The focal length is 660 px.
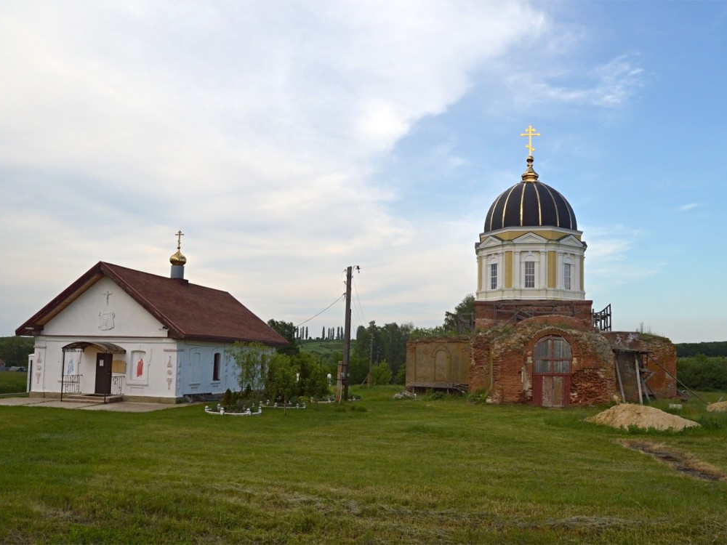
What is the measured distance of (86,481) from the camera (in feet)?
34.5

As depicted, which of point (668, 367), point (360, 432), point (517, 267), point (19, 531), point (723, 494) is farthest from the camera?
point (517, 267)

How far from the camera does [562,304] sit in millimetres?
40270

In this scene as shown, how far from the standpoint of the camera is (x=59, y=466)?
461 inches

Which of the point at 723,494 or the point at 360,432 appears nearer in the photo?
the point at 723,494

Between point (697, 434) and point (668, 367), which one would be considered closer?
point (697, 434)

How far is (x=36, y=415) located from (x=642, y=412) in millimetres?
18890

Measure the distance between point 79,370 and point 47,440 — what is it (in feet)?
48.1

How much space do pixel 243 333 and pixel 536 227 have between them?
64.0 ft

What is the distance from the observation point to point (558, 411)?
2673cm

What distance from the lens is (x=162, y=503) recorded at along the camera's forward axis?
915cm

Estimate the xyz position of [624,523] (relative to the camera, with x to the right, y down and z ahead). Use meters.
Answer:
(3.46, 3.33, 8.79)

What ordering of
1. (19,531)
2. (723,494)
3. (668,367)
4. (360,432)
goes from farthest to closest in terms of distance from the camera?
(668,367) → (360,432) → (723,494) → (19,531)

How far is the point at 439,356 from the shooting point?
3960 centimetres

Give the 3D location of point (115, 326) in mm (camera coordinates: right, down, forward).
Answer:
(-10498, 2293, 28158)

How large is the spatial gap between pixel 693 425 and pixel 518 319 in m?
21.0

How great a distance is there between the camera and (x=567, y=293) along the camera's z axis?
135ft

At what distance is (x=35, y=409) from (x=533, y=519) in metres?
19.7

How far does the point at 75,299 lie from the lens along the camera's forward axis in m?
29.0

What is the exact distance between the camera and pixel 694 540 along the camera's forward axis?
8.25m

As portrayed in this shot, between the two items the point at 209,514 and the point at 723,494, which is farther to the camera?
the point at 723,494

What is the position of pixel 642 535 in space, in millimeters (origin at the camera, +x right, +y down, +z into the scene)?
(3533, 3330, 8392)

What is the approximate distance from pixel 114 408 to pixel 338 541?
62.2 ft
